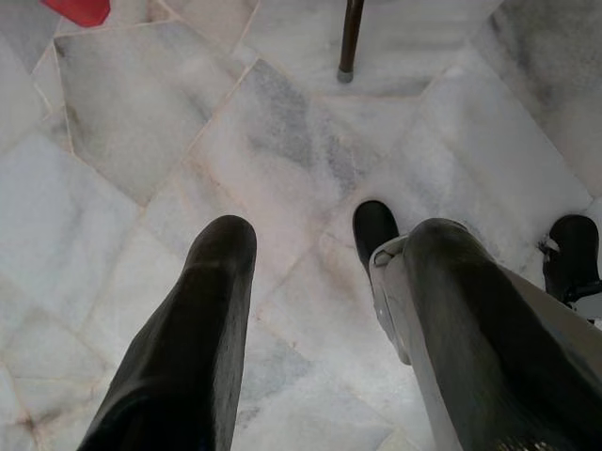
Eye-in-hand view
Prompt: depth from camera for the point at <39, 285>
Measure in centimeters. Digits only.
Response: 72.5

Prompt: Given the point at <96, 391> and the point at <396, 135>, return the one farther from the camera.
Response: point at <96, 391>

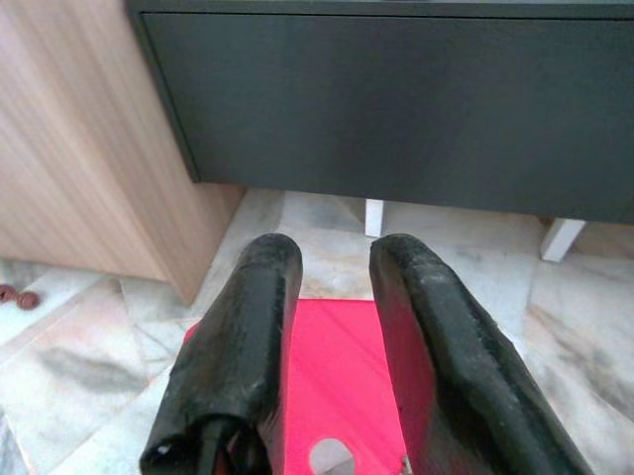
Prompt: depth from camera for the red plastic stool @ <337, 357>
Measure in centimeters. Digits only.
Response: 31.8

Prompt: Given the point at <624, 31> and the point at <89, 133>, return the one farther from the camera.
Response: point at <89, 133>

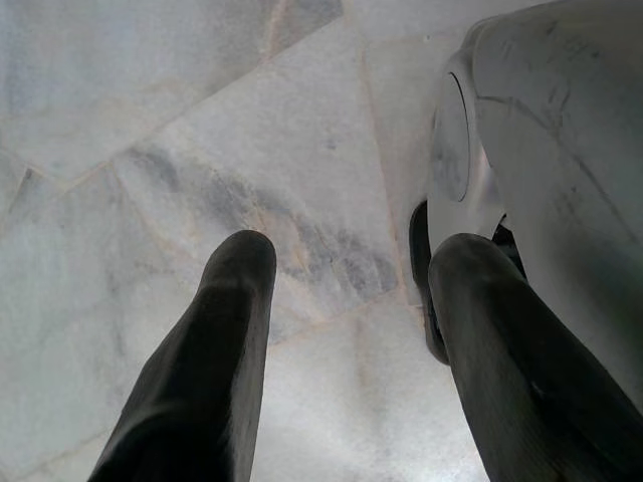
Prompt: depth from camera for the point at <332, 38>
Measure in centimeters. Digits only.
Response: 49.7

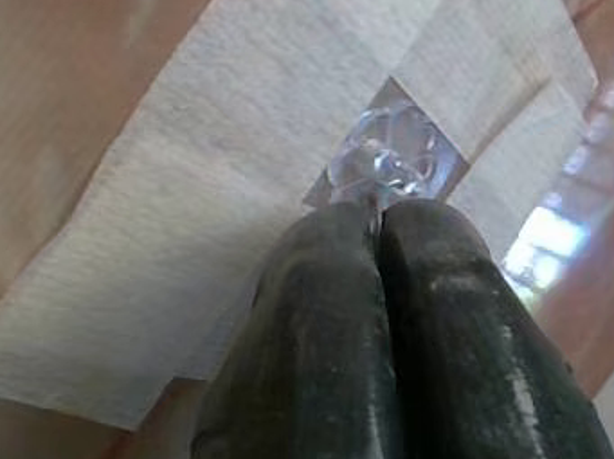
Prompt: depth from camera for the point at <90, 443>
Measure in centimeters. Digits only.
Response: 11.3

